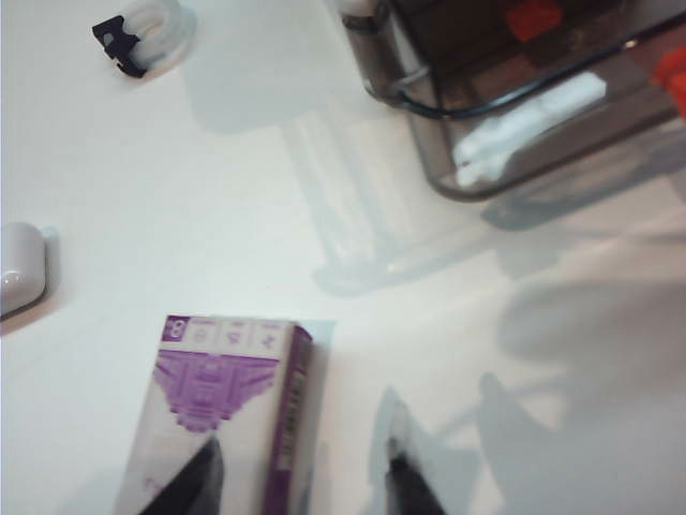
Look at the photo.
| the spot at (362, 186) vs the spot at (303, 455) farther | The spot at (362, 186). |
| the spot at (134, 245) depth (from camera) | 24 cm. |
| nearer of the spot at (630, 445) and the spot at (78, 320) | The spot at (630, 445). |
